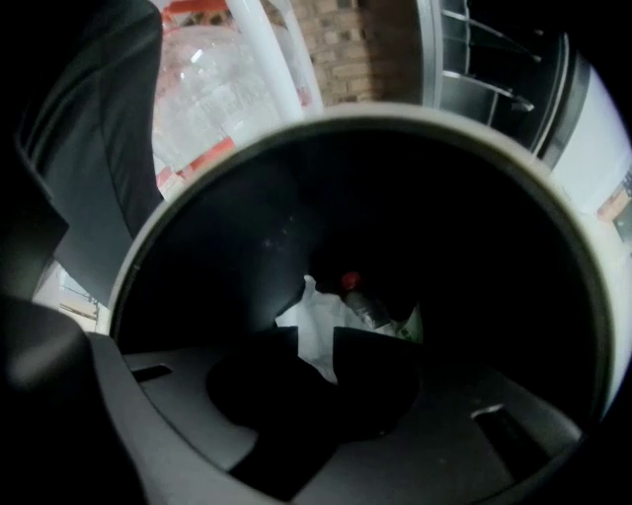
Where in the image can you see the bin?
(396, 113)

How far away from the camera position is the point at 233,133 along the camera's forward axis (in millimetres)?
156

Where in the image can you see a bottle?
(367, 303)
